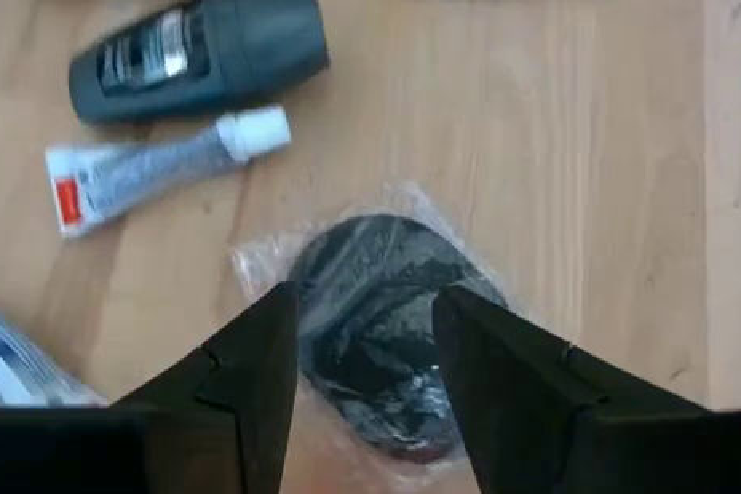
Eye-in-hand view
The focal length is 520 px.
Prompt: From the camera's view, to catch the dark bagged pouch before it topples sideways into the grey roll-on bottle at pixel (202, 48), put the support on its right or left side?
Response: left

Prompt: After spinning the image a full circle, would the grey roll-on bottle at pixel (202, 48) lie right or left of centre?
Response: left

